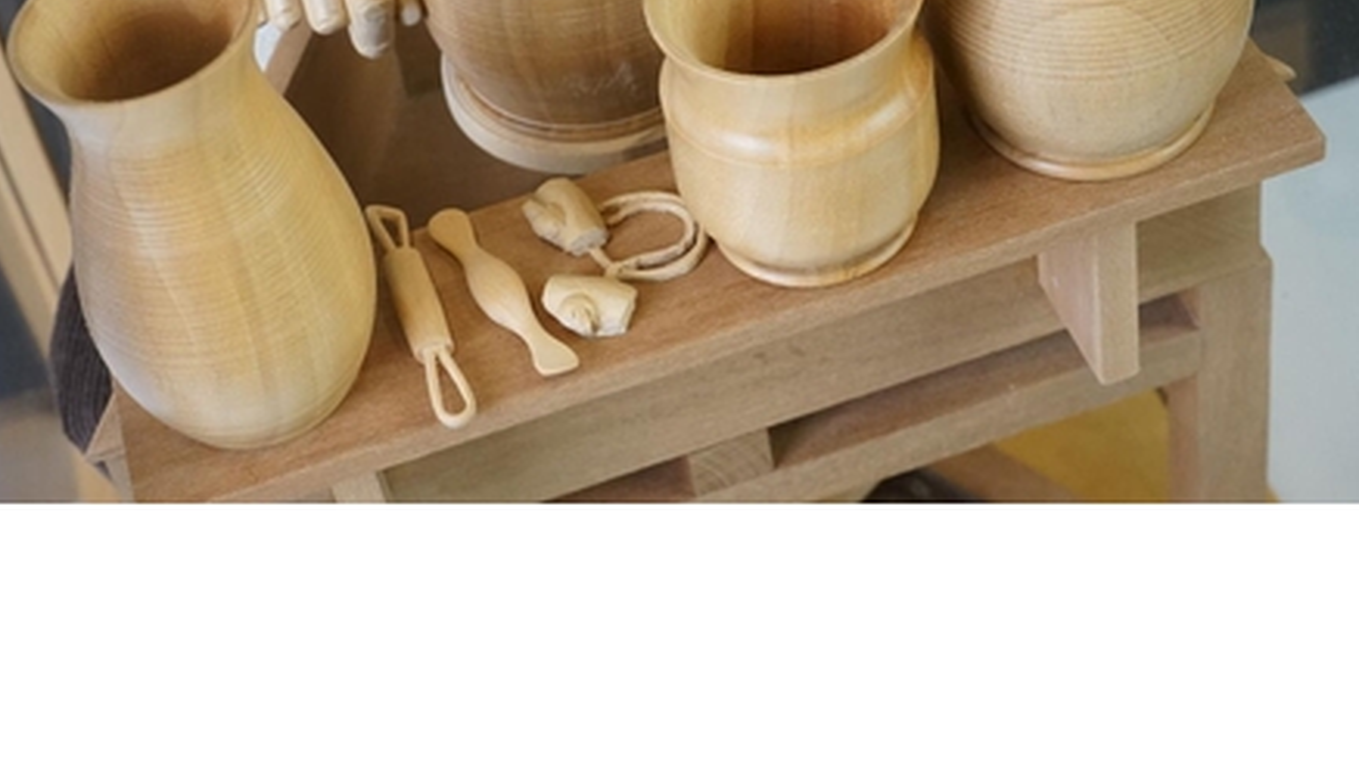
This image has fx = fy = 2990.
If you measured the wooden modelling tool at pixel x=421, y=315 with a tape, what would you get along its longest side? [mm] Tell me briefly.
Estimated 53mm.
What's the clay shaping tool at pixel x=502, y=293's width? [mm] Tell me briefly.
11mm
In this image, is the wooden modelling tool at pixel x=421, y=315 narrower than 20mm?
yes
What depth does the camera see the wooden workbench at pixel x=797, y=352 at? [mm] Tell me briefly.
The camera is 708mm from the wooden workbench at pixel x=797, y=352.
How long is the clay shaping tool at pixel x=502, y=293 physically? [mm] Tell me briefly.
That's around 44mm.
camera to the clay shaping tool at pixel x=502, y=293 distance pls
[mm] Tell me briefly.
It's about 661mm away.
